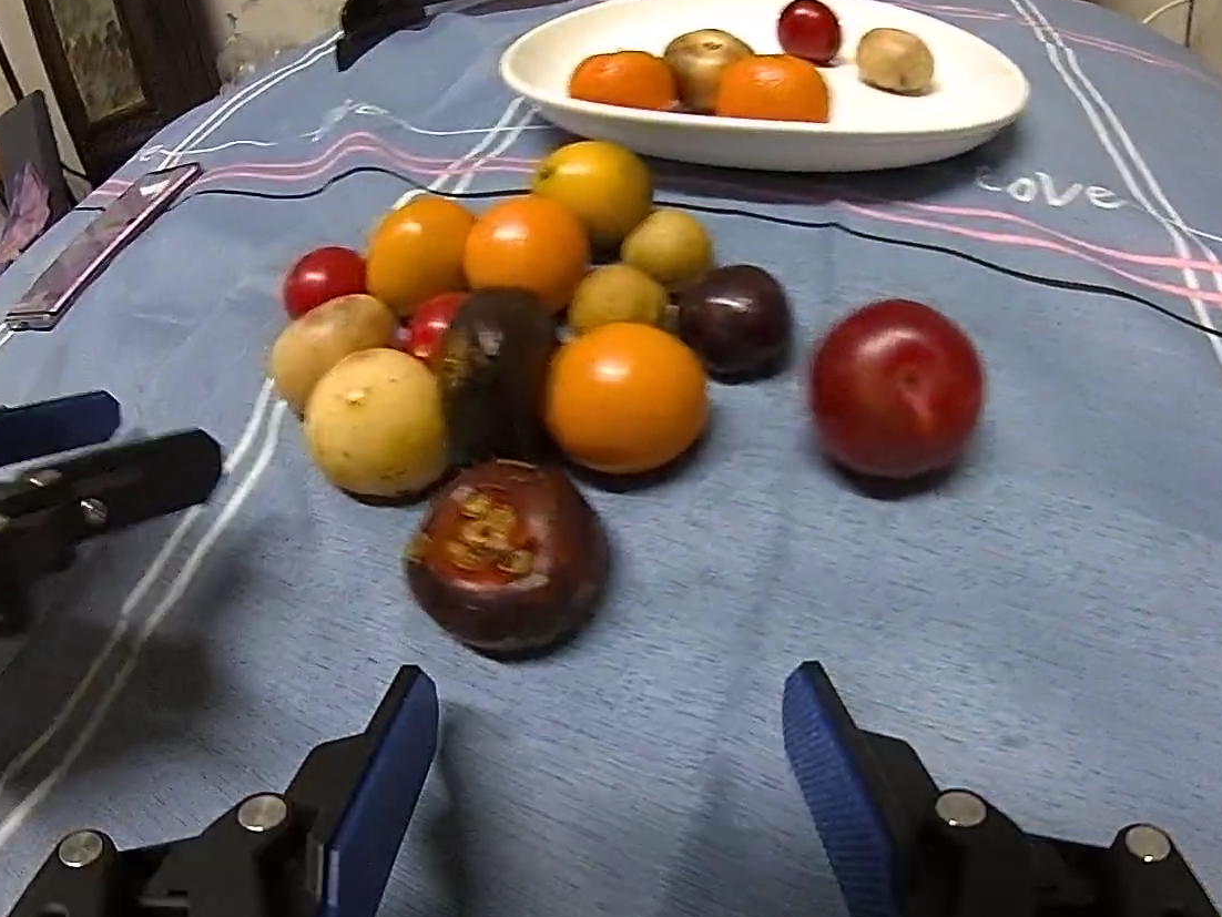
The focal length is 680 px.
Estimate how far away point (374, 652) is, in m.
0.143
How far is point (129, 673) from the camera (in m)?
0.145
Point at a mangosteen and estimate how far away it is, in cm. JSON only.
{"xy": [509, 568], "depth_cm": 12.8}
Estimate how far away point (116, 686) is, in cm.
14.3
